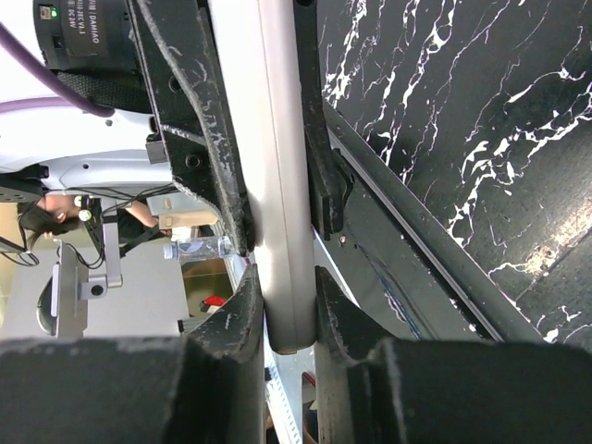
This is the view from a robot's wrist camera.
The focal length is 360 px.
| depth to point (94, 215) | 31.4 in |
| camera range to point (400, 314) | 15.4 in |
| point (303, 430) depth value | 24.5 in |
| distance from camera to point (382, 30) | 15.7 in |
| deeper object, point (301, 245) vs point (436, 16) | point (436, 16) |
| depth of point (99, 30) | 7.4 in |
